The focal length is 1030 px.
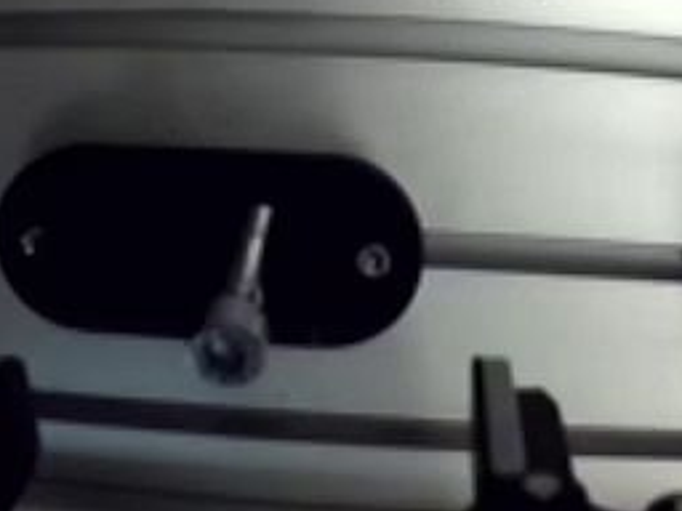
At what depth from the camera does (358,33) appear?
23.3 centimetres

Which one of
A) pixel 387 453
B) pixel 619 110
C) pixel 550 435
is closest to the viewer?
pixel 550 435

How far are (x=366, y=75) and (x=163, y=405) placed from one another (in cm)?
10.3

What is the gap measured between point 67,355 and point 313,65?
3.86 inches

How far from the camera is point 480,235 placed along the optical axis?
24.6 cm

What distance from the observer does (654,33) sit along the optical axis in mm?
220

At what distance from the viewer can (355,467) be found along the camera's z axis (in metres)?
0.26

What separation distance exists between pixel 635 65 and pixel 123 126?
0.12 m

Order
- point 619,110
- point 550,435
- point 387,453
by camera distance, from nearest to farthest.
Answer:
point 550,435, point 619,110, point 387,453

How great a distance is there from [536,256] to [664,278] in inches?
1.28

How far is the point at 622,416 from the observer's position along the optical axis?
0.25m

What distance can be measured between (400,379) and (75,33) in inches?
4.60

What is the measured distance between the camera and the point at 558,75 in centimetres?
22.6

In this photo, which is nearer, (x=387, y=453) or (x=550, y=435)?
(x=550, y=435)

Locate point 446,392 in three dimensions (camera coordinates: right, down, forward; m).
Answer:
(0.026, 0.034, 0.254)

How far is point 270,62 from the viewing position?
0.23 meters

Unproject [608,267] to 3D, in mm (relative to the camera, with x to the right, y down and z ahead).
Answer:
(66, 3, 245)

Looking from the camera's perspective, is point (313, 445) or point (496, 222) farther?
point (313, 445)

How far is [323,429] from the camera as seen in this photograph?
10.44 inches

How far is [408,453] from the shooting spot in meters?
0.26

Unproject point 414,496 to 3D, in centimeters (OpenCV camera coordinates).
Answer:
(1.9, 6.4, 26.7)

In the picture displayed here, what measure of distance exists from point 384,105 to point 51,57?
81mm
